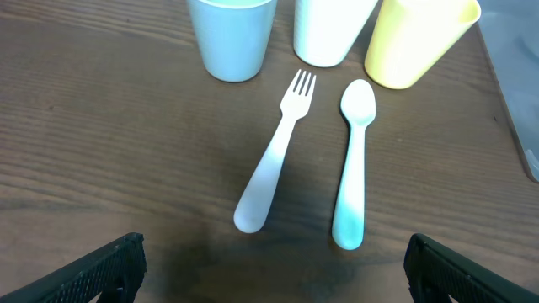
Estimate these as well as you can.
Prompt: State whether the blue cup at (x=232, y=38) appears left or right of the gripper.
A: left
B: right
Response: A

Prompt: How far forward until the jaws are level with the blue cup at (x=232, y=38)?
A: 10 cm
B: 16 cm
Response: B

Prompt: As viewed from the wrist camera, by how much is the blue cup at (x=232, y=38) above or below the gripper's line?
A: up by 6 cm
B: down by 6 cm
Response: A

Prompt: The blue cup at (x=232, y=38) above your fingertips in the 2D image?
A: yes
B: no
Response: A

